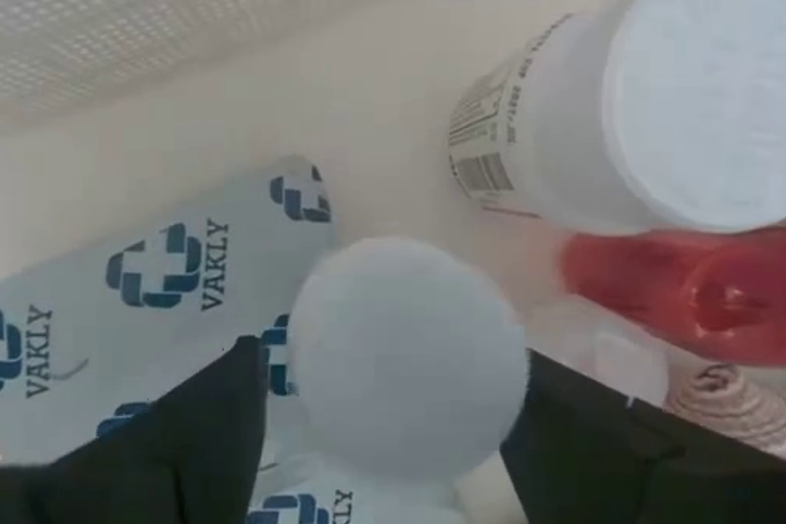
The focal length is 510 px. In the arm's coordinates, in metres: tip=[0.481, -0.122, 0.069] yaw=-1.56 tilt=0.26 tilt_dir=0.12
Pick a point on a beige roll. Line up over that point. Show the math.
Beige roll: pixel (747, 410)
Going straight down, the gripper lands at: (372, 366)
Gap right in the picture ≈ 0.116 m
Gap up in the picture ≈ -0.024 m
Picture right, in the arm's axes = (cos(yaw), sin(yaw)) = (cos(-1.56), sin(-1.56)) = (0.011, -1.000)
Picture up, in the arm's axes = (-sin(yaw), cos(yaw)) = (1.000, 0.011)
Move = gap right × picture right + gap up × picture up = 0.116 × (0.011, -1.000) + (-0.024) × (1.000, 0.011) = (-0.023, -0.116) m
New position = tip + move = (0.481, -0.122) + (-0.023, -0.116) = (0.458, -0.238) m
Length of the move = √((-0.023)² + (-0.116)²) = 0.118 m
Lined up already (within 0.02 m)? 0.118 ≥ 0.02, so no
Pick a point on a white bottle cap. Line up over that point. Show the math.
White bottle cap: pixel (340, 368)
Going straight down, the gripper lands at: (372, 366)
Gap right in the picture ≈ -0.007 m
Gap up in the picture ≈ 0.009 m
Picture right, in the arm's axes = (cos(yaw), sin(yaw)) = (cos(-1.56), sin(-1.56)) = (0.011, -1.000)
Picture up, in the arm's axes = (-sin(yaw), cos(yaw)) = (1.000, 0.011)
Move = gap right × picture right + gap up × picture up = -0.007 × (0.011, -1.000) + 0.009 × (1.000, 0.011) = (0.009, 0.007) m
New position = tip + move = (0.481, -0.122) + (0.009, 0.007) = (0.490, -0.115) m
Length of the move = √(0.009² + 0.007²) = 0.011 m
Lined up already (within 0.02 m)? 0.011 < 0.02, so yes
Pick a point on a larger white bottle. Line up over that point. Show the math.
Larger white bottle: pixel (670, 108)
Going straight down, the gripper lands at: (372, 366)
Gap right in the picture ≈ 0.044 m
Gap up in the picture ≈ 0.048 m
Picture right, in the arm's axes = (cos(yaw), sin(yaw)) = (cos(-1.56), sin(-1.56)) = (0.011, -1.000)
Picture up, in the arm's axes = (-sin(yaw), cos(yaw)) = (1.000, 0.011)
Move = gap right × picture right + gap up × picture up = 0.044 × (0.011, -1.000) + 0.048 × (1.000, 0.011) = (0.048, -0.043) m
New position = tip + move = (0.481, -0.122) + (0.048, -0.043) = (0.529, -0.165) m
Length of the move = √(0.048² + (-0.043)²) = 0.064 m
Lined up already (within 0.02 m)? 0.064 ≥ 0.02, so no
